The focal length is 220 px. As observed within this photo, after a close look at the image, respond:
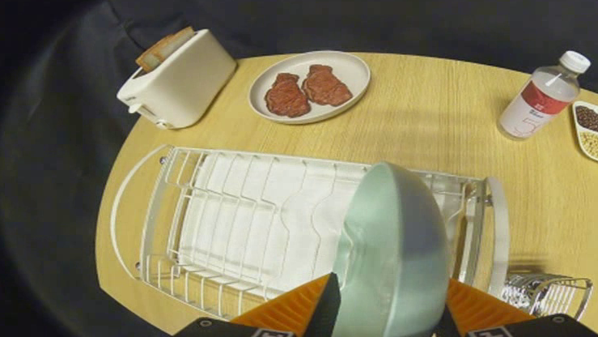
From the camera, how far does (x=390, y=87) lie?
11.90 inches

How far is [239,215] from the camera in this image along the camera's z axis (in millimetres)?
310

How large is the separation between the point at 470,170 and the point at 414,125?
100 millimetres

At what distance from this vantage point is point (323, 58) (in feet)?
1.217

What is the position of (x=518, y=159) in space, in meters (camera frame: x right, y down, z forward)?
(0.287, -0.018, 0.186)

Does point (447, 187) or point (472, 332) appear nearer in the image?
point (472, 332)

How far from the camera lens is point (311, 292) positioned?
0.395 ft

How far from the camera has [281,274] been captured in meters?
0.263

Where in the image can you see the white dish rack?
[238,225]

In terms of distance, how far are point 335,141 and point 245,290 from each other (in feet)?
0.809

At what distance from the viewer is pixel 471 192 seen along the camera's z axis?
204mm

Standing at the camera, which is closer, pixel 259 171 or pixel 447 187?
pixel 447 187

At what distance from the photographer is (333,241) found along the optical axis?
9.80 inches

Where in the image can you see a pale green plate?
(390,266)

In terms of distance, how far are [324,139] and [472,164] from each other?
0.210 meters

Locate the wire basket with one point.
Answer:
(549, 292)

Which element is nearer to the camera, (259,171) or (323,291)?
(323,291)

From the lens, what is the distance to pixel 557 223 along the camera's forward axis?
134 mm

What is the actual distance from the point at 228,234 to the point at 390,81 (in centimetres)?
33.6

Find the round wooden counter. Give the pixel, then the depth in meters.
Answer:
[448,104], 0.256 meters

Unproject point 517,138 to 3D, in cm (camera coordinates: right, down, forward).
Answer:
(29.3, -4.9, 19.1)
